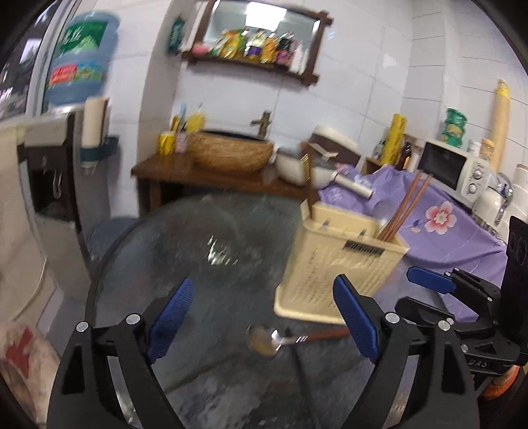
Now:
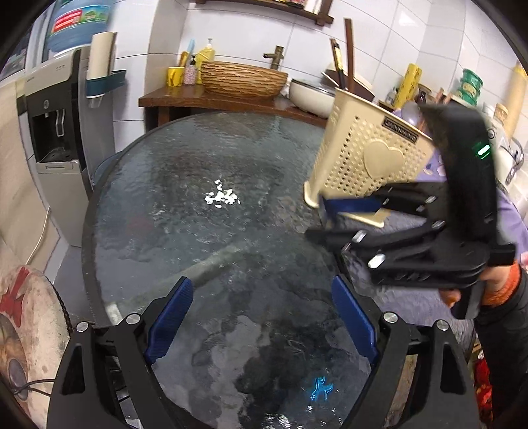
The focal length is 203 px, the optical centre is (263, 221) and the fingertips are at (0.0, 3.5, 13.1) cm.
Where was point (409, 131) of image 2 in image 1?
[373, 248]
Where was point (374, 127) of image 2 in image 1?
[335, 252]
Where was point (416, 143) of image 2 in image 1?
[382, 255]
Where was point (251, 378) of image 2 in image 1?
out of view
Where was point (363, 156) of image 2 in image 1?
[326, 276]
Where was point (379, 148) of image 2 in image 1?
[341, 268]
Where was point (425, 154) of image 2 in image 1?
[394, 261]
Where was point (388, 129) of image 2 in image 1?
[350, 250]
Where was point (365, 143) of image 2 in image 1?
[327, 266]
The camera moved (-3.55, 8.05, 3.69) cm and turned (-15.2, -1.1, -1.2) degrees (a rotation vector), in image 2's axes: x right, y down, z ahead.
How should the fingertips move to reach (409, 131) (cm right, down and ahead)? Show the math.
Same point in image 1: (373, 248)
Lens distortion: too large to triangulate
Estimated depth ≈ 17.0 cm
Right of the camera ≈ 16.6 cm
Down from the camera ≈ -10.3 cm
Offset = (right, down, depth) - fingertips = (16.6, -10.3, 17.0) - (0.0, 3.5, 13.1) = (16.6, -13.8, 3.9) cm
Between the fingers? no
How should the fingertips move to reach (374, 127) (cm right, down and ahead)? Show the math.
Same point in image 1: (335, 252)
Lens distortion: too large to triangulate
Estimated depth ≈ 17.9 cm
Right of the camera ≈ 12.0 cm
Down from the camera ≈ -10.3 cm
Offset = (right, down, depth) - fingertips = (12.0, -10.3, 17.9) - (0.0, 3.5, 13.1) = (12.0, -13.8, 4.8) cm
Between the fingers? no
